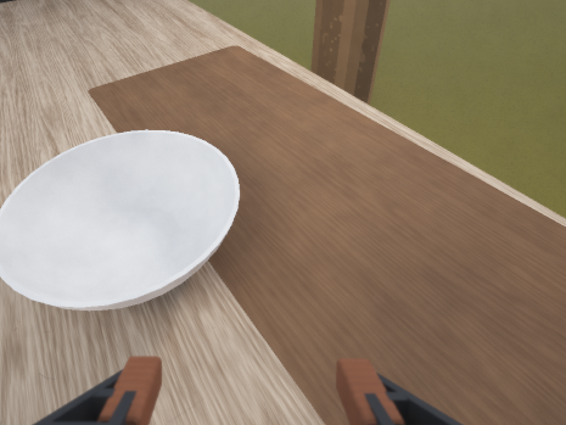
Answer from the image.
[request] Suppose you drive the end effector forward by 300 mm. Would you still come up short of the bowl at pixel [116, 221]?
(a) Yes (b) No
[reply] b
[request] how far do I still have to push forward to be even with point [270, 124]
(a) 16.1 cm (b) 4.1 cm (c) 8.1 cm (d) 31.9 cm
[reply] d
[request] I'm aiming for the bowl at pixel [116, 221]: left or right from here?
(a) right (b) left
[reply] b
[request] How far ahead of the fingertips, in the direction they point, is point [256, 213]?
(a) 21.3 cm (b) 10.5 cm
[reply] a
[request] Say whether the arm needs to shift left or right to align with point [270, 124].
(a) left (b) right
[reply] b
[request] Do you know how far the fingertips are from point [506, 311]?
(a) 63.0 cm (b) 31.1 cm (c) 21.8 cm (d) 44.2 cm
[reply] c
